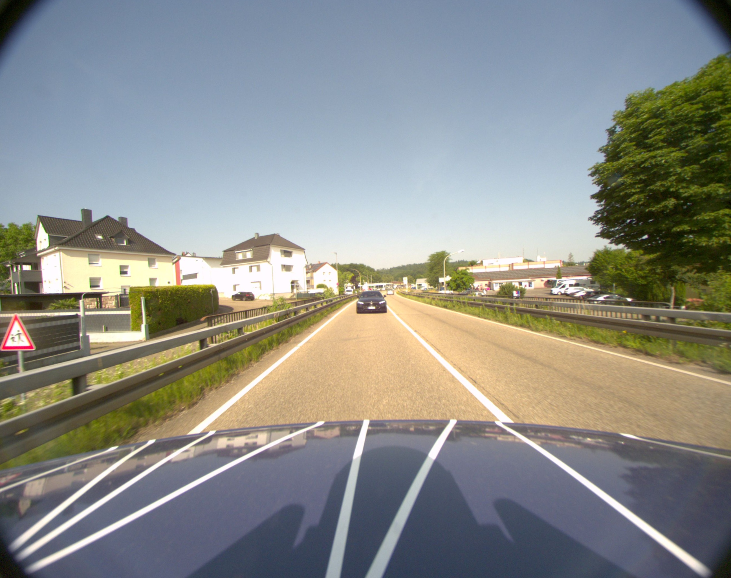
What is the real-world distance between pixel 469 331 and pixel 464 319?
3786 mm

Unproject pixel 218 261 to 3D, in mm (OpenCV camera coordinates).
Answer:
(-34197, -7100, 59299)

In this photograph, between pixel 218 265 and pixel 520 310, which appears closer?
pixel 520 310

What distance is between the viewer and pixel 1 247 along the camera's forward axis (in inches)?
1644

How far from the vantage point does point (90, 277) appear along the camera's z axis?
29315mm

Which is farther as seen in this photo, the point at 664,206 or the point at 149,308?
the point at 149,308

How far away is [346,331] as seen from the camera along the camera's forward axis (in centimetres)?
1028

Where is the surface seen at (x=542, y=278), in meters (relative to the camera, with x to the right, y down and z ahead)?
(52.80, -4.01, 77.04)

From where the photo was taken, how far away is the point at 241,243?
5243cm

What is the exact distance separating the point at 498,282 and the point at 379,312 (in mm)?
68457

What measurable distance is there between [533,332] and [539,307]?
2.02m

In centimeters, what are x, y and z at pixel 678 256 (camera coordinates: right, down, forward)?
(1620, -183, 1336)

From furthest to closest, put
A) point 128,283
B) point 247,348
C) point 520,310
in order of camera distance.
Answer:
1. point 128,283
2. point 520,310
3. point 247,348

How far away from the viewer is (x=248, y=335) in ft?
24.1

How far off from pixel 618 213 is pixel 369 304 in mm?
13589

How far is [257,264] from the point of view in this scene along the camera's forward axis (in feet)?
153

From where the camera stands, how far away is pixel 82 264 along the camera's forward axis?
94.6ft

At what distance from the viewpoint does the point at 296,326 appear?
9.42 m

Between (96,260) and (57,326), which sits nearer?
(57,326)

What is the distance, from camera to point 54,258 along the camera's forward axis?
29.0m

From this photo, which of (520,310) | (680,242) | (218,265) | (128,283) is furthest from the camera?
(218,265)

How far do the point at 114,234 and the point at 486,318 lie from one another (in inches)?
1675

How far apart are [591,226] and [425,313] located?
1047 cm
